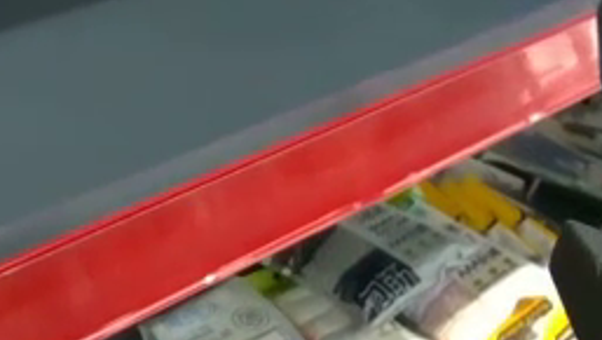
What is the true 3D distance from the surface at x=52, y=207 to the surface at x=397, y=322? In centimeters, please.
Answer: ~52.1 cm
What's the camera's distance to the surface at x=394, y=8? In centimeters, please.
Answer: ~39.2 cm
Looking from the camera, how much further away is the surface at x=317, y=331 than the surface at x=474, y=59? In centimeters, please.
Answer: ~35.2 cm
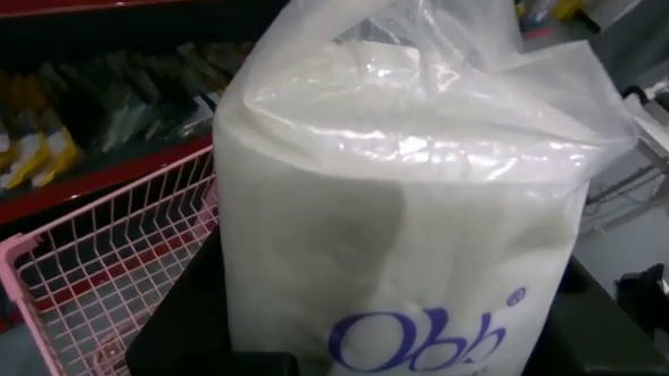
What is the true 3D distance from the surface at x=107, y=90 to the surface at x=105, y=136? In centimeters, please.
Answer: ~11.3 cm
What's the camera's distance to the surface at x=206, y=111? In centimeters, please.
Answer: ~89.1 cm
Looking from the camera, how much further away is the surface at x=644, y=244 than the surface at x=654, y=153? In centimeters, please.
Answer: ~87.3 cm
